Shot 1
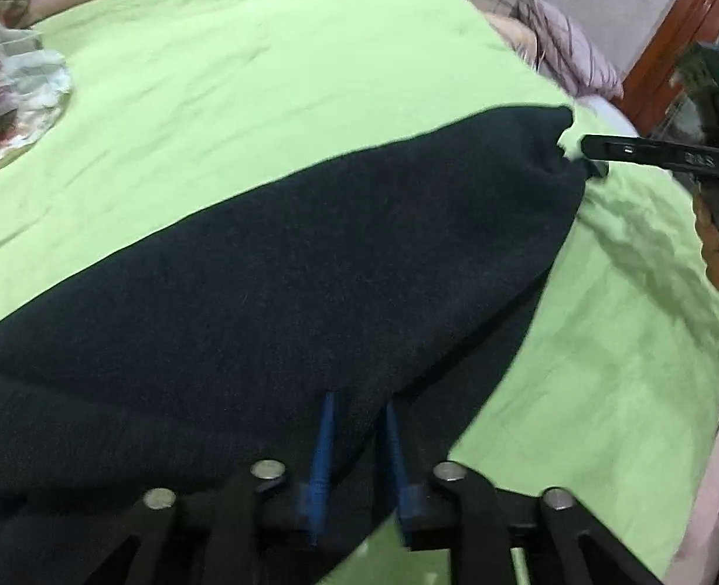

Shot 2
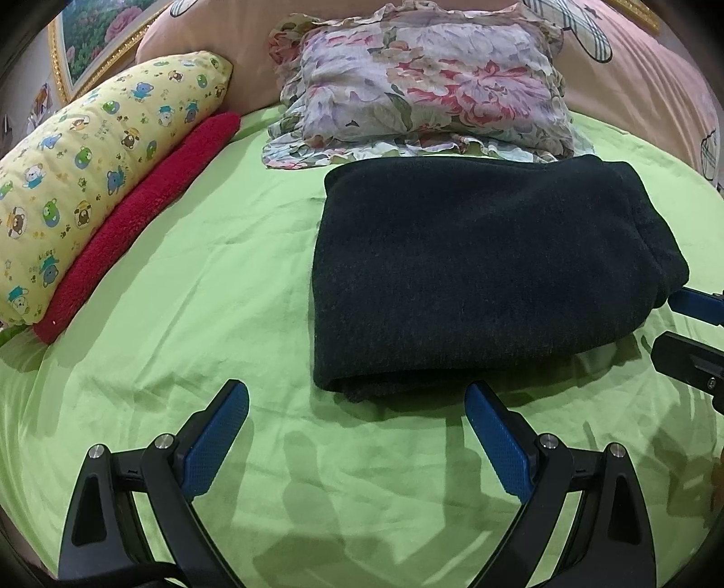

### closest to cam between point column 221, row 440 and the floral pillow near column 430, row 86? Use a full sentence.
From the camera's viewpoint, the closer of point column 221, row 440 and the floral pillow near column 430, row 86 is point column 221, row 440.

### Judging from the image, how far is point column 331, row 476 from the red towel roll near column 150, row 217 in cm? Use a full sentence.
Measured point to point, point column 331, row 476 and the red towel roll near column 150, row 217 are 36 cm apart.

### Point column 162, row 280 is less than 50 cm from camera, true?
yes

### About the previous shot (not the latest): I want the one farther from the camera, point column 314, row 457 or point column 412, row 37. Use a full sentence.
Between point column 314, row 457 and point column 412, row 37, the greater distance from the camera belongs to point column 412, row 37.

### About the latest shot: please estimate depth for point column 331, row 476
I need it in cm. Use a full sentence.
The image puts point column 331, row 476 at a depth of 11 cm.

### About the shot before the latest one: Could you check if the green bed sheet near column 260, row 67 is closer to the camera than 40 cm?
yes

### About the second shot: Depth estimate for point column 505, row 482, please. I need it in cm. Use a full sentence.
The scene depth at point column 505, row 482 is 7 cm.

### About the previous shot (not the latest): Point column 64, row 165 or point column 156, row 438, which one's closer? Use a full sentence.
Comparing how far point column 156, row 438 and point column 64, row 165 are from the camera, the nearer is point column 156, row 438.

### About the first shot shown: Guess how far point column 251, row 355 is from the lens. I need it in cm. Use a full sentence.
The camera is separated from point column 251, row 355 by 13 cm.

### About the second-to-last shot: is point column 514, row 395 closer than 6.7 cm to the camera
no

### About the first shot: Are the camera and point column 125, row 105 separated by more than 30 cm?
no

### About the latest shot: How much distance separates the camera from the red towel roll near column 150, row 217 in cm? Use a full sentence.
Along the camera's viewing axis, the red towel roll near column 150, row 217 is 28 cm out.

